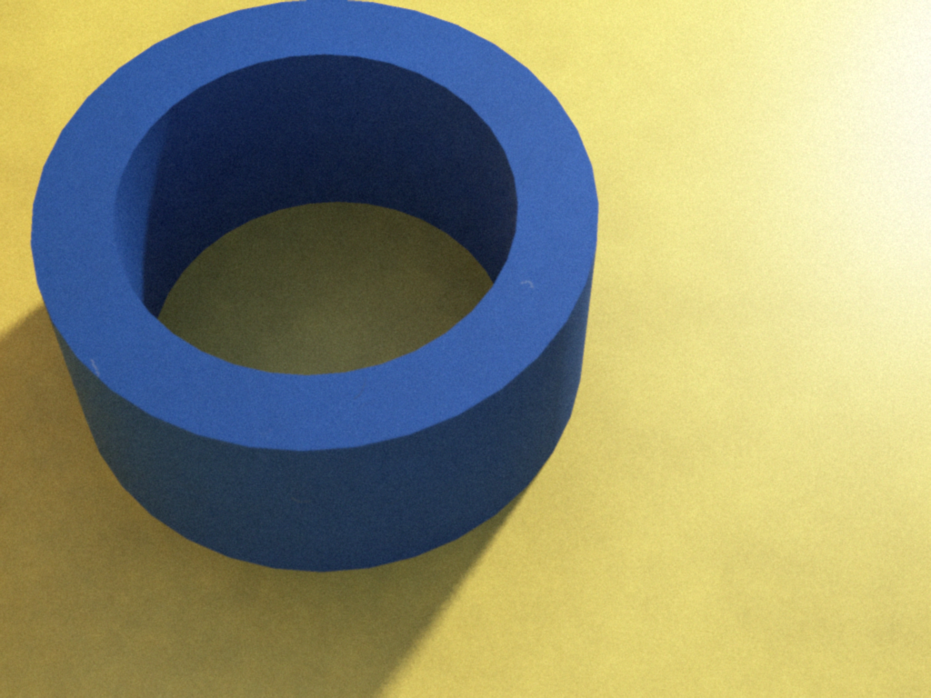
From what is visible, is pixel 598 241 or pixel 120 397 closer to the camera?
pixel 120 397

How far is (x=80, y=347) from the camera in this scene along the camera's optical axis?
0.30 metres

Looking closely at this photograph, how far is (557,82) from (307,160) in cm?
6.9

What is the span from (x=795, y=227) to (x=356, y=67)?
0.347 ft

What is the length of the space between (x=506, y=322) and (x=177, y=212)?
0.09m

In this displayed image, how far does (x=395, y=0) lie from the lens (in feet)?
1.35

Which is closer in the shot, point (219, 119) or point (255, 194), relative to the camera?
point (219, 119)

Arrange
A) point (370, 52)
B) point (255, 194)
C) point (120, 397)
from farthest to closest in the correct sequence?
point (255, 194), point (370, 52), point (120, 397)

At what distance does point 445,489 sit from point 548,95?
0.08 m

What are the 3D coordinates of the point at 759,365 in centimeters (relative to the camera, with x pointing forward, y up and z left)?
(35.5, -0.4, -6.2)

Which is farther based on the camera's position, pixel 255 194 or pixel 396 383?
pixel 255 194

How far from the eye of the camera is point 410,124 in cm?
35.0

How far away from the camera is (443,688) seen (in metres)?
0.32

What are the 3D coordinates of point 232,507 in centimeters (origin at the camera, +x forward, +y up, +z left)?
(31.1, -2.9, 4.3)

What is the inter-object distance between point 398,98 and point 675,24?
9.5 cm

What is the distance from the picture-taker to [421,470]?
0.30m

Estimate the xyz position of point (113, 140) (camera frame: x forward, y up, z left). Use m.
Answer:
(0.326, 0.040, 0.068)

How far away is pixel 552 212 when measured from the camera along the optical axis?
317mm

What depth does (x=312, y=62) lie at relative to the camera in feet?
1.11

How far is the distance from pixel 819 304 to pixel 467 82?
9.2 centimetres

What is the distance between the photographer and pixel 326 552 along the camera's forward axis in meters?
0.32

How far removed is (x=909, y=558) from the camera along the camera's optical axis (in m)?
0.33

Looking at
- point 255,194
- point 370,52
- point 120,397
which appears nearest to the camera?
point 120,397
